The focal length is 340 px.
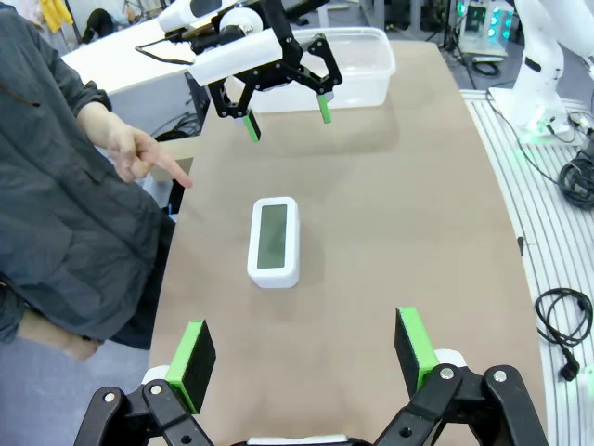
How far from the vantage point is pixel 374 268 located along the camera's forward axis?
1.640 feet

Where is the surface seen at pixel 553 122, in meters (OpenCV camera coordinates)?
(0.706, -0.296, 0.714)

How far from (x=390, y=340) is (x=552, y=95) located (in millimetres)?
778

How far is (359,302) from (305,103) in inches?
16.75

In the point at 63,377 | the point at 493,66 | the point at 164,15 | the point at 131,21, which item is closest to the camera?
the point at 164,15

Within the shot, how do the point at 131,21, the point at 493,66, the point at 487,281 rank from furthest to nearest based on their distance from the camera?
the point at 131,21 > the point at 493,66 > the point at 487,281

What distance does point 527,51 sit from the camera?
2.032 ft

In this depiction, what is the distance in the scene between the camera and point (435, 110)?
25.99 inches

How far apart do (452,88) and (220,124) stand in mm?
546

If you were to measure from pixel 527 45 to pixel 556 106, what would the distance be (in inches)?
7.78

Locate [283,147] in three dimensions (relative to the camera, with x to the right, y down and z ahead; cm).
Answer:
(-3.2, -16.0, 65.2)

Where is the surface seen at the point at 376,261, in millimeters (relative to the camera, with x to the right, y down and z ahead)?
(117, 50, 505)

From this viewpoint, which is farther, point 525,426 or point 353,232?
point 353,232

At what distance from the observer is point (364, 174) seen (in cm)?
59.3

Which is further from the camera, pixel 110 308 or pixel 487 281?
pixel 110 308

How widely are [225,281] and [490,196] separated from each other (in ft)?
1.578

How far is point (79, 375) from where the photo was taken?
1398 millimetres

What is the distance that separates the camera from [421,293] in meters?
0.469

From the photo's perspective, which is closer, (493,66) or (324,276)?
(324,276)

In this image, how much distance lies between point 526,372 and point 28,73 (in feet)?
2.890

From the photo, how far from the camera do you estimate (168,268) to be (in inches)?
21.49

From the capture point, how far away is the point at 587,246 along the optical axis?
0.583 meters

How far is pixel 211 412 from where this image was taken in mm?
418
